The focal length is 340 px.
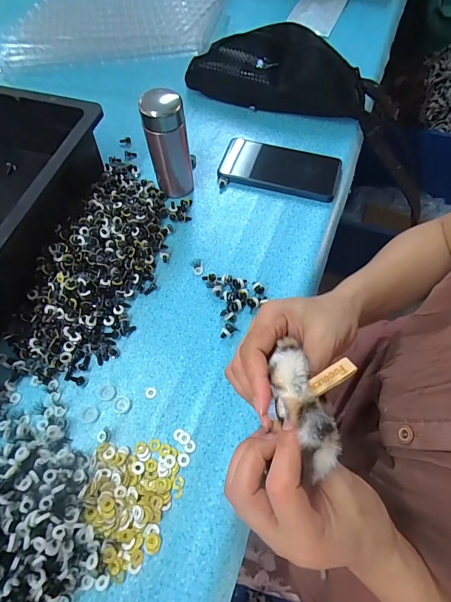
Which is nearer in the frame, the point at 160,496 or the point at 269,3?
the point at 160,496

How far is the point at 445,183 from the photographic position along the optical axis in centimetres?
130.4

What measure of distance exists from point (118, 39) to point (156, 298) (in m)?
0.43

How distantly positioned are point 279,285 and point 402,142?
46.99 inches

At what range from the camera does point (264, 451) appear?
21.5cm

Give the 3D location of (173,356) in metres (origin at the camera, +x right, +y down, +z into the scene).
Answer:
(-0.058, 0.062, 0.375)

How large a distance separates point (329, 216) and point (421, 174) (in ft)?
3.65

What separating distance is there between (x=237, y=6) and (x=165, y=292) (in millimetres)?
634

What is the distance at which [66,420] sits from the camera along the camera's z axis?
34.5 centimetres

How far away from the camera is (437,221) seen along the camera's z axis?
386mm

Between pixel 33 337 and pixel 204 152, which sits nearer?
pixel 33 337

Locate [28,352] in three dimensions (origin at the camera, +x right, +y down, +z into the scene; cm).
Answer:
(-21.4, 5.7, 36.8)

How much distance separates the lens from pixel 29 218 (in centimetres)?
39.7

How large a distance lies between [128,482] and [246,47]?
1.986 ft

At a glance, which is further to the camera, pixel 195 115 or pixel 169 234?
pixel 195 115

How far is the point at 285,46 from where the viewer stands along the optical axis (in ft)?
1.68

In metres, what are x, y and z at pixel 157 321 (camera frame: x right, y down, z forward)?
(-0.079, 0.024, 0.394)

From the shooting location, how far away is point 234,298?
0.40m

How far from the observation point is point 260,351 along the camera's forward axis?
0.24m

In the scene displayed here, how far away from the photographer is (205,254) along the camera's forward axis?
433mm

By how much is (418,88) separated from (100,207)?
52.82 inches

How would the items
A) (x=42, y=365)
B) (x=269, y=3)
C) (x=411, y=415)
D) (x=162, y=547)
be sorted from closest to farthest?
1. (x=411, y=415)
2. (x=162, y=547)
3. (x=42, y=365)
4. (x=269, y=3)

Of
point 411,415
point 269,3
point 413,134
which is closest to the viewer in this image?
point 411,415
